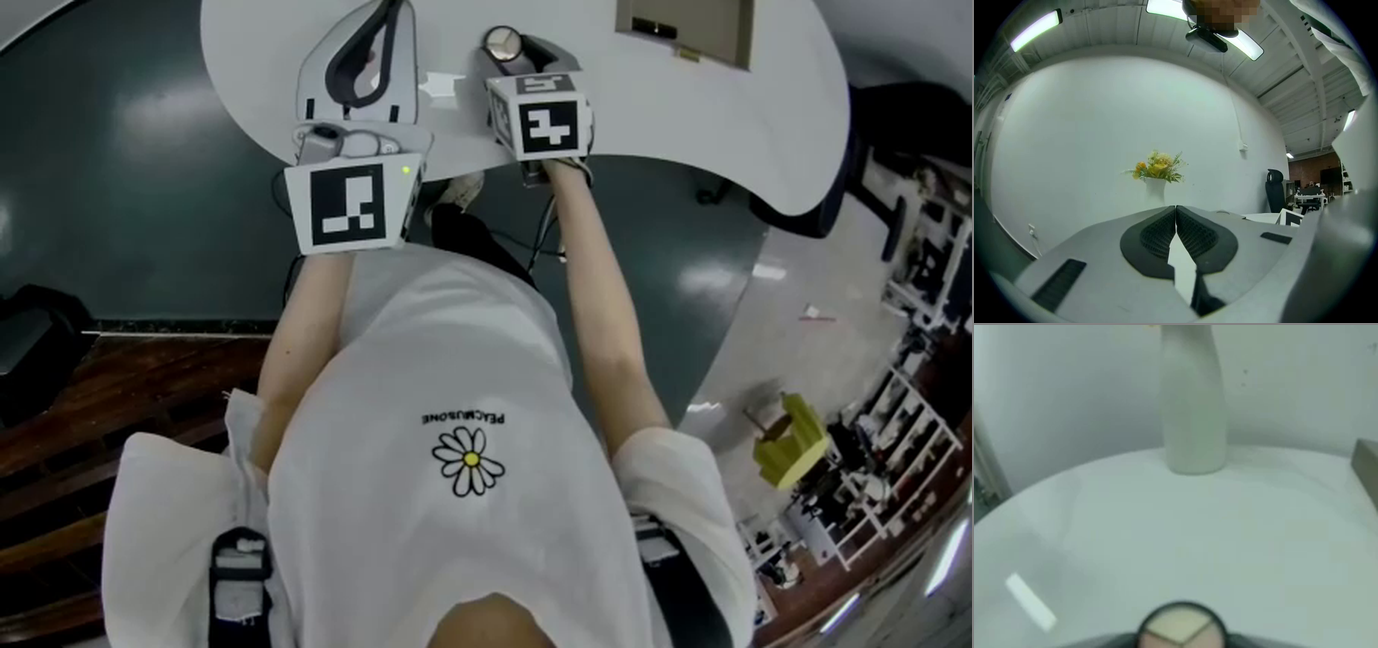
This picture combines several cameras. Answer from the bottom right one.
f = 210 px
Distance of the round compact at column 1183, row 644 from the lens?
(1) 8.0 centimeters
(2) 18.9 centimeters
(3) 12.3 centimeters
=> 1
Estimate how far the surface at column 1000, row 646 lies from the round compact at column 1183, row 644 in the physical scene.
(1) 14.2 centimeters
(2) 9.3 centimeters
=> 1
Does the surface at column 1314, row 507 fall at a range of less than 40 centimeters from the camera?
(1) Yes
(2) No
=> 1
